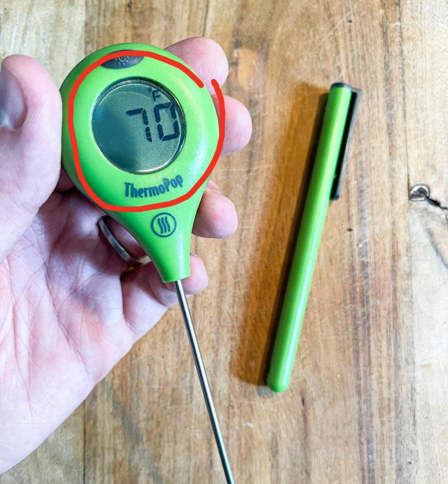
Point 225,345 is how far from the thermometer display at 138,126 (cm)? Return JSON.
Answer:
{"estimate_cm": 9.0}
Point 241,48 is how far from point 307,267 (cm)? Return JSON.
Answer:
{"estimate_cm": 8.5}
Which sits further from the lens, point 247,314 or the thermometer display? Return JSON.
Answer:
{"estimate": "point 247,314"}
i need the depth for point 307,267
Measure in cm. Return JSON.
Answer:
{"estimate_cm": 27.1}
